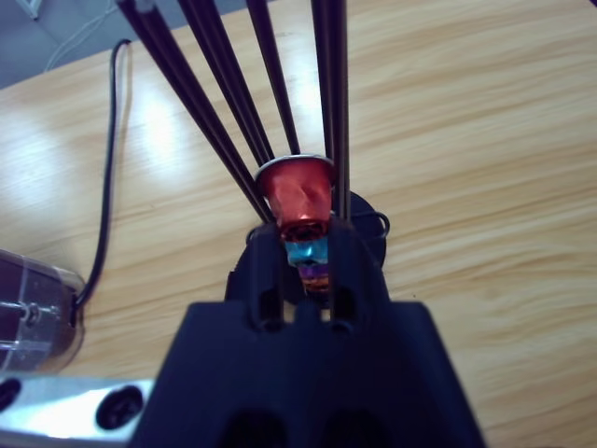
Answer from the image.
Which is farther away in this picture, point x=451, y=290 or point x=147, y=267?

point x=147, y=267

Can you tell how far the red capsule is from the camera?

104 mm

